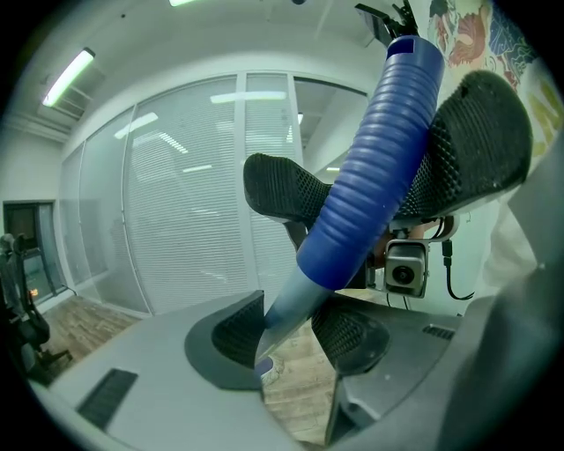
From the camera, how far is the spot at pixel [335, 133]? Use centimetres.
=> 262.3 centimetres
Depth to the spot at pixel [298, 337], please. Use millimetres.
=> 935 millimetres
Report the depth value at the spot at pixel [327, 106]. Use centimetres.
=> 255.0 centimetres
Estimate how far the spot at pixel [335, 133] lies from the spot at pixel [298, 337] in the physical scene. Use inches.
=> 145.2 inches
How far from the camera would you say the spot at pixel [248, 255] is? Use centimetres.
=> 104.4 centimetres
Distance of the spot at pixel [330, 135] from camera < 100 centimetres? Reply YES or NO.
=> NO
